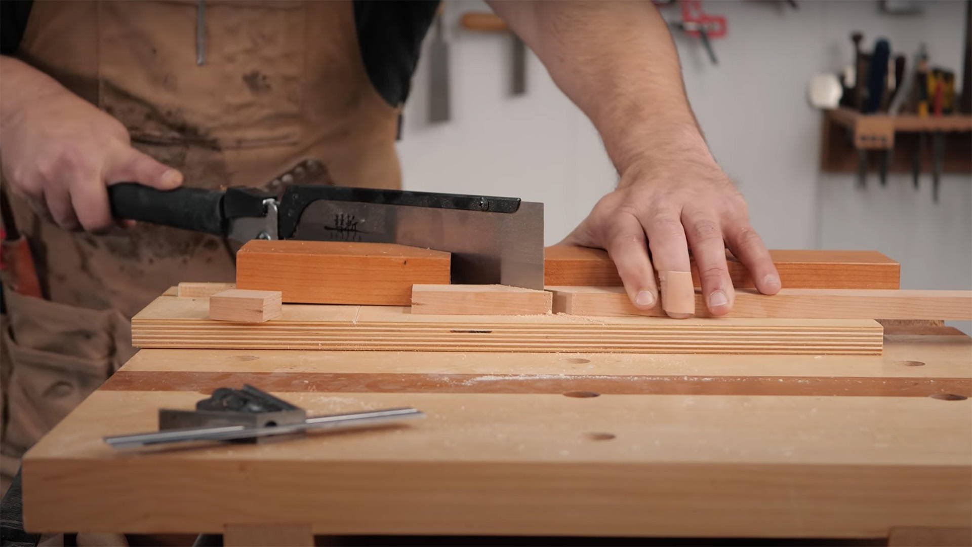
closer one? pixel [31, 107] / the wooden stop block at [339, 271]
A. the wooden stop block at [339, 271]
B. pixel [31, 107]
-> A
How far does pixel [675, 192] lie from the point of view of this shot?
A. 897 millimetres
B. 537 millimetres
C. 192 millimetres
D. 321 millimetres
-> A
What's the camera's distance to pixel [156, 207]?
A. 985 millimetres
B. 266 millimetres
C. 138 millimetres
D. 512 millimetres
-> A
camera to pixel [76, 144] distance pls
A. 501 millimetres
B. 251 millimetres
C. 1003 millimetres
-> C
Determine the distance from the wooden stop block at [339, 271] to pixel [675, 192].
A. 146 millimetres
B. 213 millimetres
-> B
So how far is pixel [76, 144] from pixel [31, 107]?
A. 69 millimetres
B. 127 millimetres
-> A
